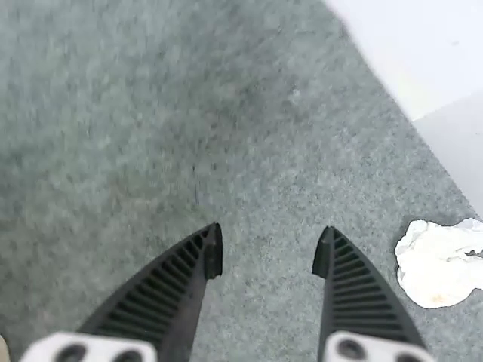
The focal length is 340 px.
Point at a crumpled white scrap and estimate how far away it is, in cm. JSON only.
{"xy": [441, 260], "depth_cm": 26.5}
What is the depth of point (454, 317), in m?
0.276
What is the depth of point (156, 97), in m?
0.247
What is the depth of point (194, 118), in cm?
25.1
